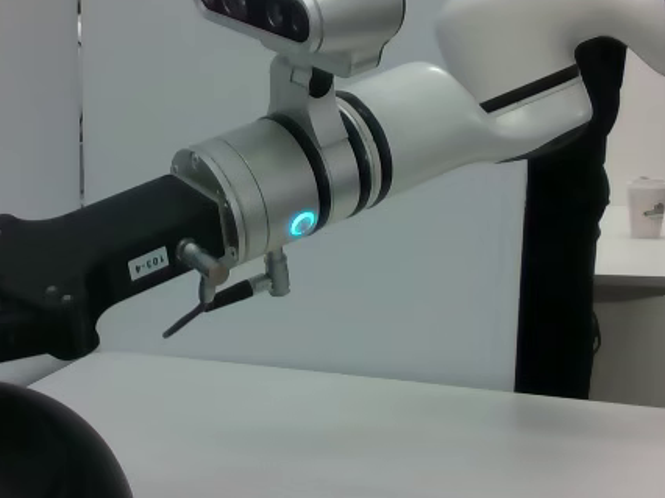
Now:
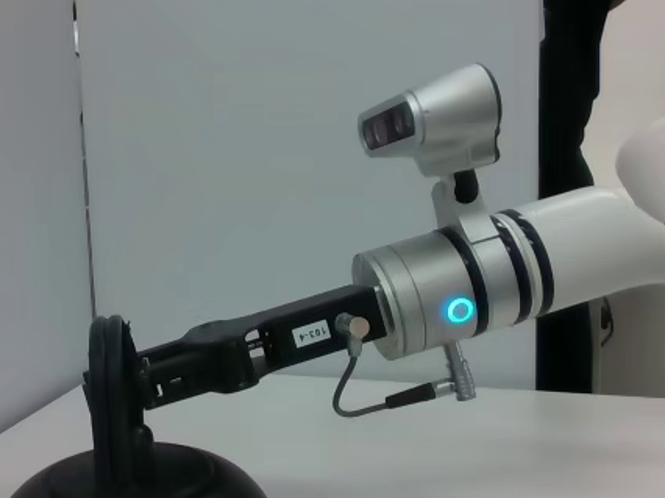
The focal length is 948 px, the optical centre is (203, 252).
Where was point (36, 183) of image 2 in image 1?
[32, 165]
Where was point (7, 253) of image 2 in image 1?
out of view
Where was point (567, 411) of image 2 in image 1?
[542, 412]
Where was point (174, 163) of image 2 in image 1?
[169, 152]
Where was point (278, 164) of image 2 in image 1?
hidden
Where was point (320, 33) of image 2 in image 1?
hidden
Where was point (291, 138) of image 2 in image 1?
hidden
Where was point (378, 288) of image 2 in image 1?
moved
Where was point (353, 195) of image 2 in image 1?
hidden
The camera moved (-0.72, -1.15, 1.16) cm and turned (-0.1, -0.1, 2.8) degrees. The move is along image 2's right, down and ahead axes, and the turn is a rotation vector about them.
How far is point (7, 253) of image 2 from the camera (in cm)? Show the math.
Match in image 1: out of view, so can't triangulate
Estimated depth ≈ 77.8 cm
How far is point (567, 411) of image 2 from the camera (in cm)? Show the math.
Match in image 1: (542, 412)
Lens distortion: small
Corrected for the turn = (542, 412) rotated by (0.1, 0.1, -2.8) degrees = (551, 394)
Parallax in y = 394 - 411 = -17 px
Pixels from centre = 394 - 252 = 142 px
Depth = (focal length × move down - pixels from centre × move ahead) / parallax = (948 × (-1.15) - 142 × 1.16) / (-17) = (-1090.2 - 164.72) / (-17) = -1254.92 / (-17) = 73.8 cm
